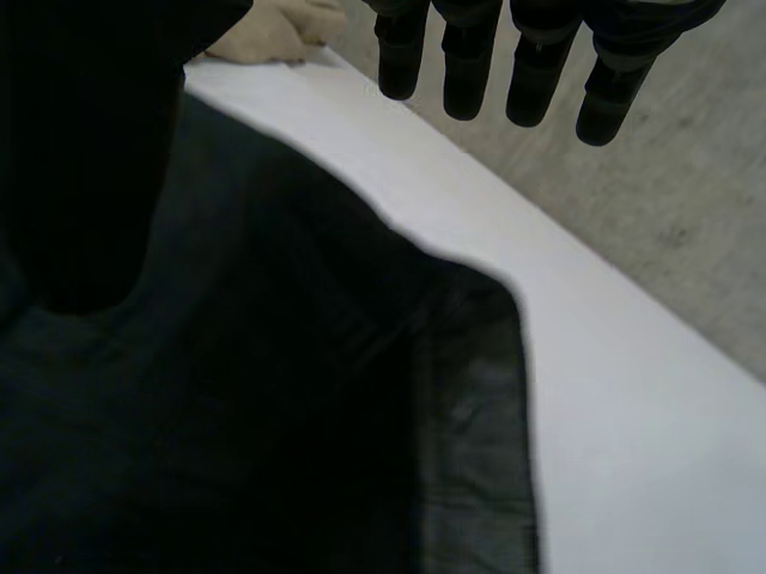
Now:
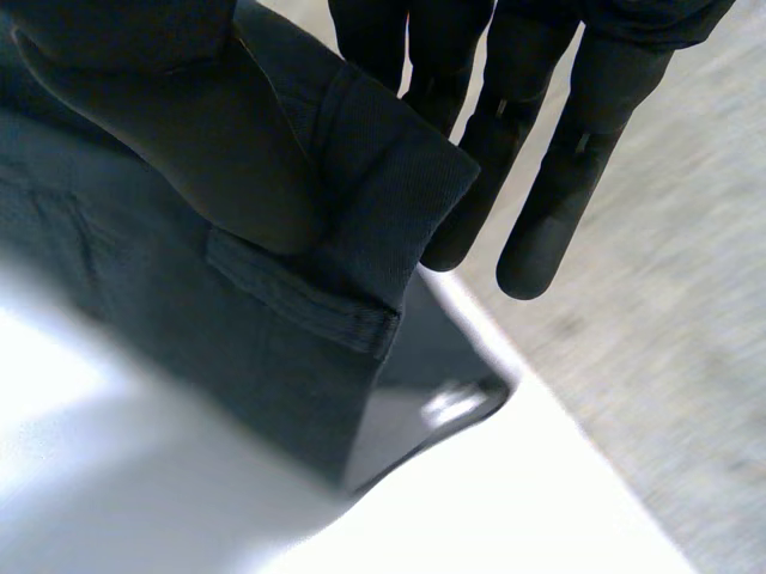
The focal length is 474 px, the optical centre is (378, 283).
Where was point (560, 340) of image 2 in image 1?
[668, 253]
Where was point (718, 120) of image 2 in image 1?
out of view
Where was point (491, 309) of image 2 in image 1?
[588, 236]
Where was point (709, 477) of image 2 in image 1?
out of view
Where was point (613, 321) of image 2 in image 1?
[723, 224]
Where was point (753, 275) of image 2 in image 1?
out of view
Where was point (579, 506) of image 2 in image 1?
[721, 415]
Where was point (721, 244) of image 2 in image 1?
out of view
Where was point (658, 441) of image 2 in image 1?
out of view
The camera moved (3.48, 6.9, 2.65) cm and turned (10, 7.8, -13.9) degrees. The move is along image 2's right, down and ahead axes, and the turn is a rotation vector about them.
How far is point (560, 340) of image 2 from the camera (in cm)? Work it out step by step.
Same point in image 1: (668, 253)
Lens distortion: small
Without the rotation = (668, 253) rotated by (-10, -7.8, 13.9) degrees = (579, 394)
Parallax in y = 394 − 340 = 54 px
Pixels from centre = 394 − 283 = 111 px
Depth = (focal length × move down − pixels from centre × move ahead) ÷ parallax = (474 × 6.9 − 111 × 2.65) ÷ 54 = (3270.6 − 294.15) ÷ 54 = 2976.45 ÷ 54 = 55.1 cm
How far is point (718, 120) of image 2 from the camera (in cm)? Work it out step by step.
Same point in image 1: out of view, so can't triangulate
Estimated depth ≈ 47.7 cm
